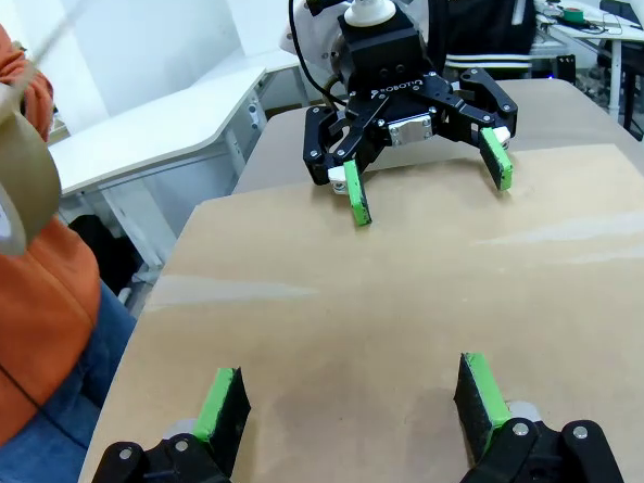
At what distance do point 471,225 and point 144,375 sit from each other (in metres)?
0.200

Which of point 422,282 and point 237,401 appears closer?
point 237,401

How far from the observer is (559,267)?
0.604 feet

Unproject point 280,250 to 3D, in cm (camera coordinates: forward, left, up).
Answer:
(24.2, 2.5, -0.5)

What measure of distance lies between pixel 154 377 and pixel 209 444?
93 millimetres

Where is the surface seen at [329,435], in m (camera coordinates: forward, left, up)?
(0.141, -0.003, -0.076)

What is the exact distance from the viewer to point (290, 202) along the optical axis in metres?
0.297

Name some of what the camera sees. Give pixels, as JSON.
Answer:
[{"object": "tape roll", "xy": [10, 181]}]

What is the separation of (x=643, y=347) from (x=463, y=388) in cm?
9.4

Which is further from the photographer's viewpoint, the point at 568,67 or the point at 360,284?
the point at 568,67

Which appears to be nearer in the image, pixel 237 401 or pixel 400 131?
pixel 237 401

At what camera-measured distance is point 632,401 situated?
116 mm

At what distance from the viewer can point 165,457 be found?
96 mm

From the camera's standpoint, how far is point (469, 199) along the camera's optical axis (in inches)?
9.74

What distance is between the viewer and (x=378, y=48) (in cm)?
24.5

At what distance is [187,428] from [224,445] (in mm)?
15

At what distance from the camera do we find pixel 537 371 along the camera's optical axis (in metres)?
0.142

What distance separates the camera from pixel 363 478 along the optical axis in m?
0.124
